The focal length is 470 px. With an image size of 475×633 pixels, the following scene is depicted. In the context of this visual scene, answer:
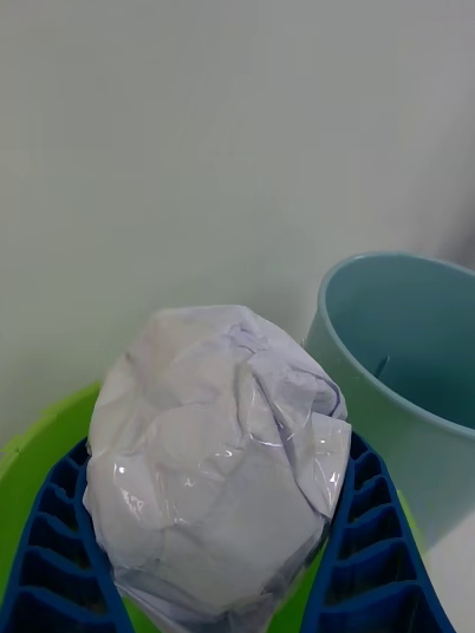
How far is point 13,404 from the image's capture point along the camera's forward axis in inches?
12.18

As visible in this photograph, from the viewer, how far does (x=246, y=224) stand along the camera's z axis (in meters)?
0.376

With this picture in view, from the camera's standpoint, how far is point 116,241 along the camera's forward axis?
0.293 metres

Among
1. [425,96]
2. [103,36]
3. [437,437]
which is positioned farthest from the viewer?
[425,96]

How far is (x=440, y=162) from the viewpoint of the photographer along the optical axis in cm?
57.6

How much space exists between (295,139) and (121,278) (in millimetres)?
172

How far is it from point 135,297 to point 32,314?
7.6 centimetres

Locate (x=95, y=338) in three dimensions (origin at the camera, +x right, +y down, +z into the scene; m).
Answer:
(-0.102, 0.016, 0.332)

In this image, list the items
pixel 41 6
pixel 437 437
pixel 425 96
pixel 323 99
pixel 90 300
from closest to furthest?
pixel 41 6
pixel 437 437
pixel 90 300
pixel 323 99
pixel 425 96

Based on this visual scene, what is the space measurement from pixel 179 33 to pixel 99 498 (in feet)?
0.769

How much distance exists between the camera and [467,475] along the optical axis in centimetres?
25.9

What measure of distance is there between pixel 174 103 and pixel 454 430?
0.231 metres

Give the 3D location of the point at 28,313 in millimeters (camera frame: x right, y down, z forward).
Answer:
(-127, -2, 278)

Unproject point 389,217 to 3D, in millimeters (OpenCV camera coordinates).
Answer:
(185, -121, 567)

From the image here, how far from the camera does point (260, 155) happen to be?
0.339 metres

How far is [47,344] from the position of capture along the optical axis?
0.303m

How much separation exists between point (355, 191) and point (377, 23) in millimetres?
158

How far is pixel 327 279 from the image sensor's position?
0.304 m

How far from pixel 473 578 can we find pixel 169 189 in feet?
1.341

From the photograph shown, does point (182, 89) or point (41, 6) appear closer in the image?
point (41, 6)

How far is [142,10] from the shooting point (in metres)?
0.219

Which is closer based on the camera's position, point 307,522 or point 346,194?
point 307,522

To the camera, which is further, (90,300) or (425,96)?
(425,96)
